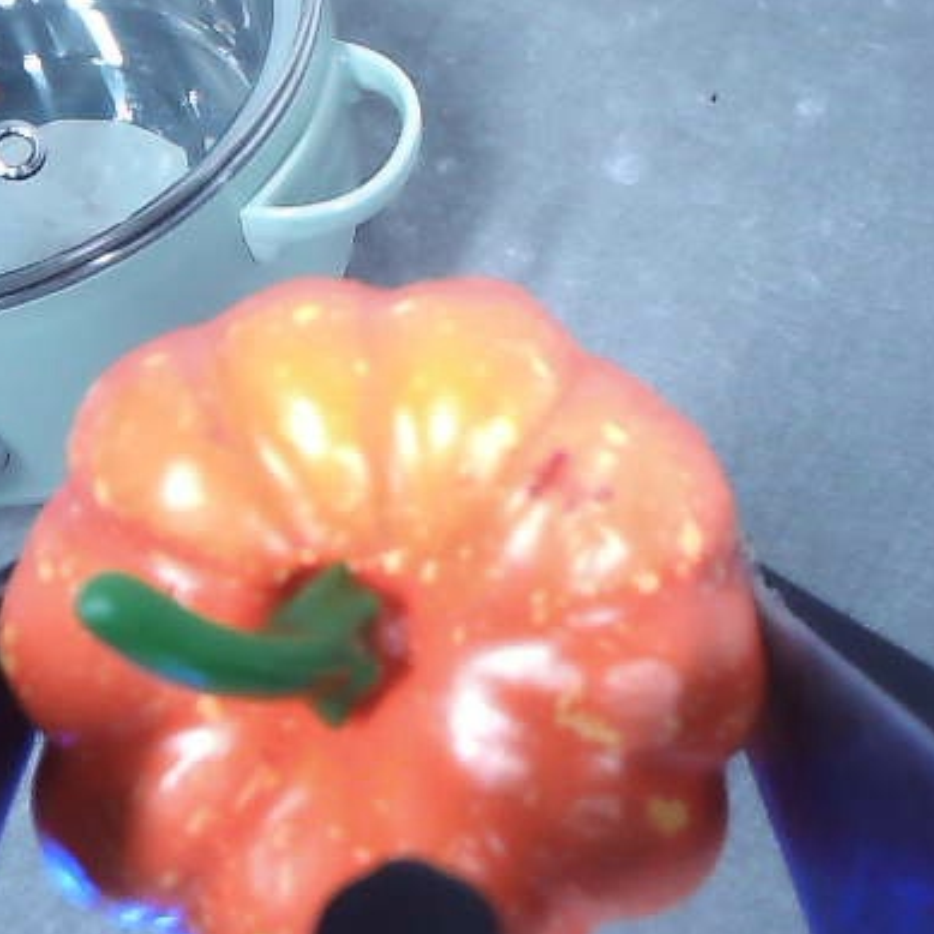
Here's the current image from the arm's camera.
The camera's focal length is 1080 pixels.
1. How far sideways must you move the gripper to be aligned with the green stem?
Left by 6 mm.
2. What is the distance between the camera and the green stem?
A) 84 mm
B) 153 mm
C) 46 mm
D) 26 mm
A) 84 mm
